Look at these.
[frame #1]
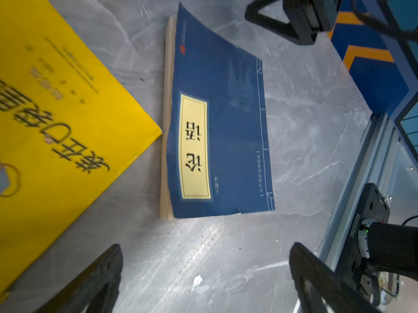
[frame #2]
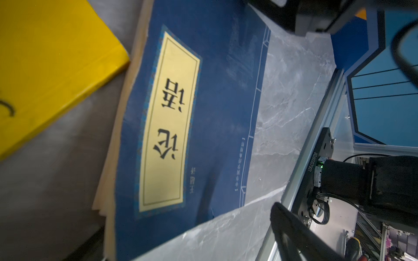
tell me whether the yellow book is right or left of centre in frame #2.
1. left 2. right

1

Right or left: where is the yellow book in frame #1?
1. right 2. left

2

